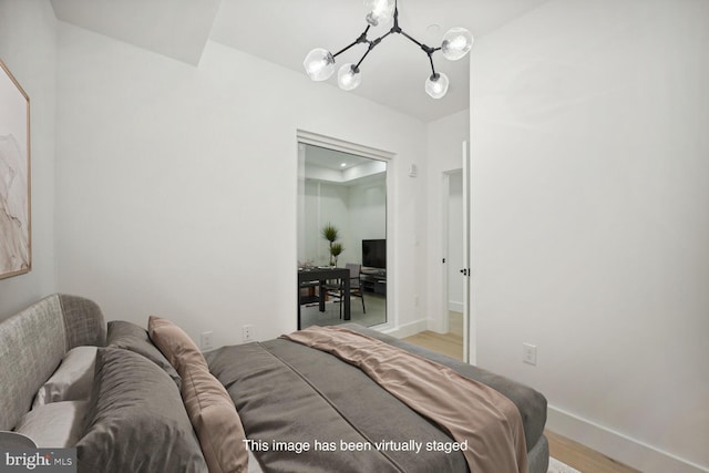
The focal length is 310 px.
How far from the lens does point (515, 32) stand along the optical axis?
2213mm

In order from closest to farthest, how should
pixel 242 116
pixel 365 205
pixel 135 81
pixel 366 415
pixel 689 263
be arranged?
pixel 366 415, pixel 689 263, pixel 135 81, pixel 242 116, pixel 365 205

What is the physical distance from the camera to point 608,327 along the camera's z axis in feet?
5.90

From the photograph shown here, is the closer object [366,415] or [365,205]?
[366,415]

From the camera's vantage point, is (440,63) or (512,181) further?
(440,63)

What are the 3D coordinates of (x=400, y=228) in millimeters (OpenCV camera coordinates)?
(565, -95, 3783)

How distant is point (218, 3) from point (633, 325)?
116 inches

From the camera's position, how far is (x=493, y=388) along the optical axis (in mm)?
1358

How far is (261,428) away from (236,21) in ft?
8.49

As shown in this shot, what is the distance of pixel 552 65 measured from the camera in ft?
6.64

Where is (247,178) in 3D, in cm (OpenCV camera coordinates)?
(-89, -48, 257)

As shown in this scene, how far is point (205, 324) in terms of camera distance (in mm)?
2363

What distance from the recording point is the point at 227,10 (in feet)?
7.02

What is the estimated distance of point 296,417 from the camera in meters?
1.09

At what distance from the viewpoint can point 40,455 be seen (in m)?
0.64

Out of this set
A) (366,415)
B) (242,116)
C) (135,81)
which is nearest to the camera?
(366,415)

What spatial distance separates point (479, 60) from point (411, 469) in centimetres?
270

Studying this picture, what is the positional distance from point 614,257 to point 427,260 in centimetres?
239

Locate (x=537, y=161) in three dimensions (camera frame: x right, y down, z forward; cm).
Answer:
(124, -51, 208)

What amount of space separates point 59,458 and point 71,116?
209 cm

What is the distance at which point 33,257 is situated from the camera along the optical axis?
1462mm

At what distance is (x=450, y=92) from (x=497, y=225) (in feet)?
5.81

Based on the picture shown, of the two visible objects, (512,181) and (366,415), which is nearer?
(366,415)
